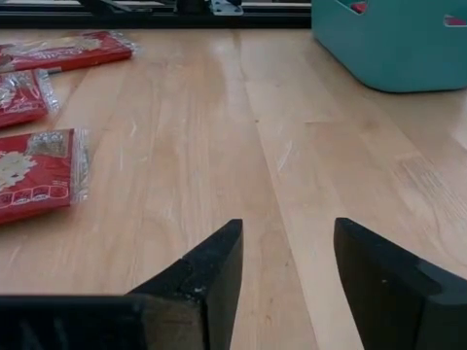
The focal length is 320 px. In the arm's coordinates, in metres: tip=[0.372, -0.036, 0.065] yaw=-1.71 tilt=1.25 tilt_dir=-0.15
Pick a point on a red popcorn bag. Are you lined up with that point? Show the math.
Red popcorn bag: at (17, 175)
Going straight down, the gripper lands at: (274, 331)
Error right in the picture ≈ -0.171 m
Error up in the picture ≈ 0.090 m
Picture right, in the arm's axes = (cos(yaw), sin(yaw)) = (cos(-1.71), sin(-1.71)) = (-0.139, -0.990)
Picture up, in the arm's axes = (-sin(yaw), cos(yaw)) = (0.990, -0.139)
Move = error right * picture right + error up * picture up = -0.171 * (-0.139, -0.990) + 0.090 * (0.990, -0.139) = (0.113, 0.157) m
Target = tip + move = (0.372, -0.036) + (0.113, 0.157) = (0.485, 0.121) m
Length of the move = sqrt(0.113^2 + 0.157^2) = 0.193 m
Lined up (within 0.02 m)? 0.193 >= 0.02, so no
